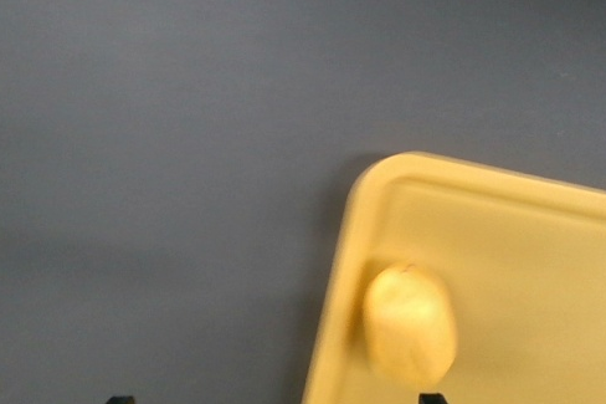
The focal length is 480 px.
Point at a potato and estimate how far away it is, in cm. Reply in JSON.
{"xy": [409, 325], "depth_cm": 33.3}
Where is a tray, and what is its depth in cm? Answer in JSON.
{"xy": [565, 313], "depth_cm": 36.7}
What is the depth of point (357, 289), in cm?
35.1
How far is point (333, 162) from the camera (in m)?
0.341
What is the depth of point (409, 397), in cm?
39.2
